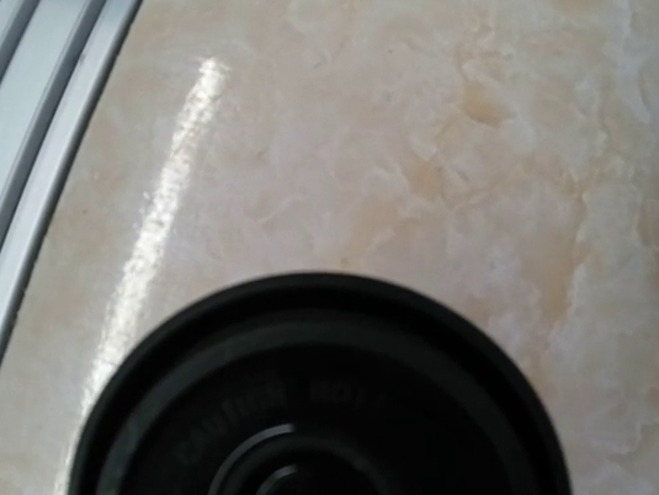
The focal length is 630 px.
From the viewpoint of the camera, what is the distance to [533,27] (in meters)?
0.241

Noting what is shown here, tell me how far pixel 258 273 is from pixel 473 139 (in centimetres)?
9.4

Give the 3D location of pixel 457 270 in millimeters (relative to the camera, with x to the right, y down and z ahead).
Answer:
(46, 8, 221)

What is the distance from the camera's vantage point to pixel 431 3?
241mm

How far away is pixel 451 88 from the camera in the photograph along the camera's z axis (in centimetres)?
23.5

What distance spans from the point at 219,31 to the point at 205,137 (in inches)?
1.76

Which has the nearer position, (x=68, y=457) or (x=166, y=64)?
(x=68, y=457)

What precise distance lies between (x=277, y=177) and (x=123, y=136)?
61 millimetres

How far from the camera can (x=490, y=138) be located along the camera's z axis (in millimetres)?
231

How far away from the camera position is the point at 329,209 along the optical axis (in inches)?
8.83

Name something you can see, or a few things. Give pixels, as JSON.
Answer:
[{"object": "black lid", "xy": [318, 438]}]

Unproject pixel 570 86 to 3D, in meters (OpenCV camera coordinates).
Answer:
(0.095, -0.064, 0.236)

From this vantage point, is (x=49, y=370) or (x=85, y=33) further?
(x=85, y=33)

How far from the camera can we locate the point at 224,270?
0.219 meters

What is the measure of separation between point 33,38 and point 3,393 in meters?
0.140

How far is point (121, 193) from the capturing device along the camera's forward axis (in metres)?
0.223

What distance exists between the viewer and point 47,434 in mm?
207
